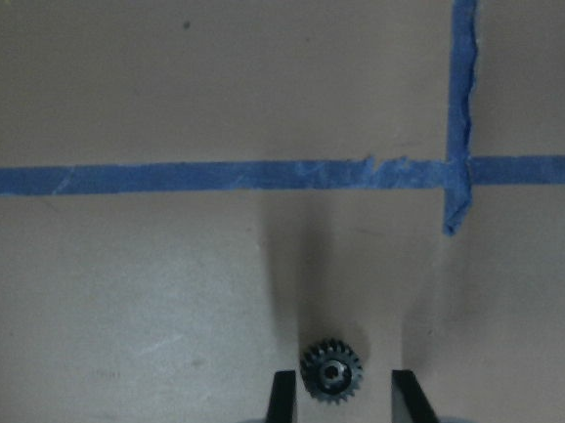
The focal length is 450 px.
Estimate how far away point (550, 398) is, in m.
0.175
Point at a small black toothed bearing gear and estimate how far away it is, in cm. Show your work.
Location: (330, 365)
Edges: (321, 341), (341, 398)
Span in pixels = √((341 − 321)² + (398 − 341)²) = 60 px
Physical span ≈ 2.2 cm
Distance from the camera = focal length × physical span ÷ span in pixels = 450 × 2.2 ÷ 60 = 16.5 cm
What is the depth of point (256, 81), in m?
0.156
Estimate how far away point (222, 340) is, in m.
0.170
